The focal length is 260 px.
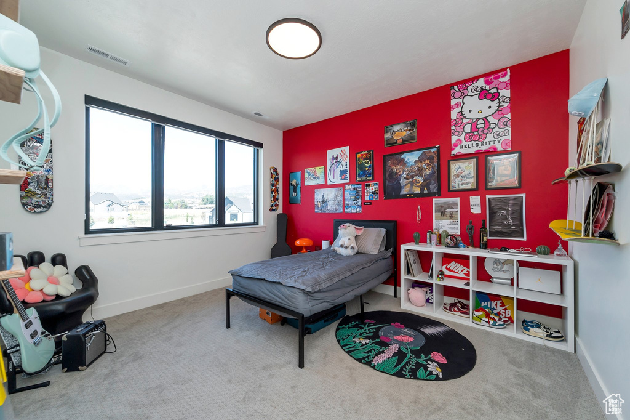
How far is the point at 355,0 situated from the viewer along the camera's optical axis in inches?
78.1

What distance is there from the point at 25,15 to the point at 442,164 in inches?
168

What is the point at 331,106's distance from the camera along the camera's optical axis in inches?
157

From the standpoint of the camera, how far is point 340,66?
2.87 metres

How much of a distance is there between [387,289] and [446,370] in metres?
1.76

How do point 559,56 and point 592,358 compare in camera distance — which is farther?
point 559,56

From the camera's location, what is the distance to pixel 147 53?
2627 mm

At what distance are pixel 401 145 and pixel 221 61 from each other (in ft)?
8.16

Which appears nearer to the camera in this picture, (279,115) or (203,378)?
(203,378)

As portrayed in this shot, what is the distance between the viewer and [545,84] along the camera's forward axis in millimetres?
2688

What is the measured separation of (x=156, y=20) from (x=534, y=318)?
4573mm

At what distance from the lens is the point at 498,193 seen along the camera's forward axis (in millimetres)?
2930

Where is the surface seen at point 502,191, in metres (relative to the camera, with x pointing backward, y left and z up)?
(-2.91, -2.10, 0.20)

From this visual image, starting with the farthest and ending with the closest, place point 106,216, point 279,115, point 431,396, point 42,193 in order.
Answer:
1. point 279,115
2. point 106,216
3. point 42,193
4. point 431,396

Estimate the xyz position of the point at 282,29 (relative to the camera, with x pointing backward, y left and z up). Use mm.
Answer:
(-2209, 275, 1537)

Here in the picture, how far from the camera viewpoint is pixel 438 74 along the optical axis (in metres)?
3.05

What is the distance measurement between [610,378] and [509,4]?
2644mm

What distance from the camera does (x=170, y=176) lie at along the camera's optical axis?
361 cm

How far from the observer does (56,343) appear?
2.22 metres

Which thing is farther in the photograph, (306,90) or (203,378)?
(306,90)

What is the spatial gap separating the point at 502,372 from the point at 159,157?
4.25m

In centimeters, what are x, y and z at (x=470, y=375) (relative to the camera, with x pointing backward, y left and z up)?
(-189, -113, -121)

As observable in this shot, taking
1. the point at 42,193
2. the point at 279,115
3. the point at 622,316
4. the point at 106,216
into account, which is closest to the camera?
the point at 622,316
